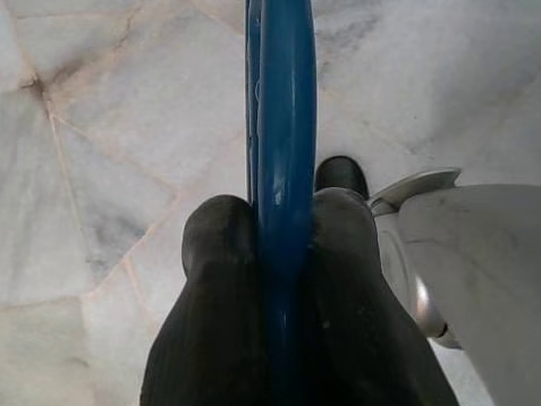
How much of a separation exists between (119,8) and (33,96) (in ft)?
0.579

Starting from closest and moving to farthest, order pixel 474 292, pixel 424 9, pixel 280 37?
pixel 280 37 → pixel 474 292 → pixel 424 9

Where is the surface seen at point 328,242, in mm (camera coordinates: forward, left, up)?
(76, -9, -7)

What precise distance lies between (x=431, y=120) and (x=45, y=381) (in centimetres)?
67.5

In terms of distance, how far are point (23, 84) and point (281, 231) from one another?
675 mm

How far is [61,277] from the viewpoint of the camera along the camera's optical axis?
0.648m

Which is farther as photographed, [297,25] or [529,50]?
[529,50]

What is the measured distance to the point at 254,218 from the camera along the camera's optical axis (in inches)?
3.23

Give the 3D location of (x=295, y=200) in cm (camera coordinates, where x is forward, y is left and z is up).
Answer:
(7.3, -0.4, 0.0)

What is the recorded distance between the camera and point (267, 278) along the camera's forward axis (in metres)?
0.074

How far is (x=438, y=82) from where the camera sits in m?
0.593

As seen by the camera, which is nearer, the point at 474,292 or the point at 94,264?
the point at 474,292

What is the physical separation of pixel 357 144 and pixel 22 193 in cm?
48.1

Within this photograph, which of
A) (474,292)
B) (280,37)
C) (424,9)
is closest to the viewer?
(280,37)

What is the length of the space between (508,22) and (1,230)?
2.445 feet

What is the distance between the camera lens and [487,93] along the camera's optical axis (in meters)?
0.594

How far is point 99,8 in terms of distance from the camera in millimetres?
592

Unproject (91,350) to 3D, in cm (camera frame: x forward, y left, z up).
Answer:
(65.9, 26.9, -22.2)

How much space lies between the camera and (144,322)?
64.8 cm

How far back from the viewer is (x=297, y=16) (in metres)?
0.073

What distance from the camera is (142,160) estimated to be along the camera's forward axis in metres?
0.622

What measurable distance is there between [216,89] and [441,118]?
29.4 centimetres
